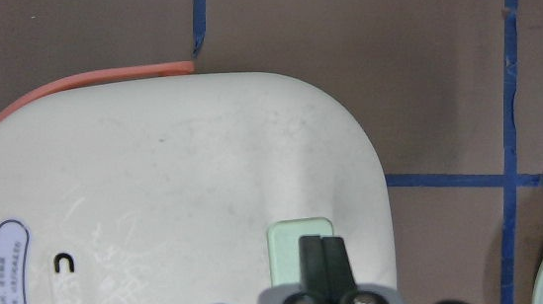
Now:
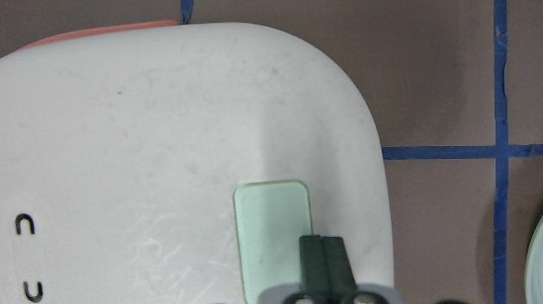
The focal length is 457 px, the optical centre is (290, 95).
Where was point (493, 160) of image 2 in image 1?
[501, 189]
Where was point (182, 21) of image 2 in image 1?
[194, 47]
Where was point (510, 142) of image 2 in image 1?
[519, 171]
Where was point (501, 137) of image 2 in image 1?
[510, 166]
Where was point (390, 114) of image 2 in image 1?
[399, 142]
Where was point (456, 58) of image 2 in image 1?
[466, 87]
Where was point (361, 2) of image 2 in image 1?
[372, 30]
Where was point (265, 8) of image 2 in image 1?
[276, 35]
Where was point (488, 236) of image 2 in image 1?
[495, 264]
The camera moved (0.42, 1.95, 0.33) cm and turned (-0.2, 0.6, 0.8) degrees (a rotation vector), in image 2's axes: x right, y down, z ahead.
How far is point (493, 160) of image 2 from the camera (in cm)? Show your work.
In image 1: (501, 189)
Lens distortion: small
With the camera's turn undone = (501, 189) rotated by (0.2, -0.6, -0.8) degrees = (496, 184)
Shift in y = 184 - 160 = 24 px
Pixels from centre = 184 - 95 = 89 px
Depth = (focal length * move down - pixels from centre * move ahead) / shift = (457 * 1.95 - 89 * 0.33) / 24 = (891.15 - 29.37) / 24 = 861.78 / 24 = 35.9 cm
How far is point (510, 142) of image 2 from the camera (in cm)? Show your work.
In image 1: (519, 171)
Lens distortion: small
With the camera's turn undone = (519, 171) rotated by (0.2, -0.6, -0.8) degrees = (514, 166)
Shift in y = 166 - 142 = 24 px
Pixels from centre = 166 - 95 = 71 px
Depth = (focal length * move down - pixels from centre * move ahead) / shift = (457 * 1.95 - 71 * 0.33) / 24 = (891.15 - 23.43) / 24 = 867.72 / 24 = 36.2 cm
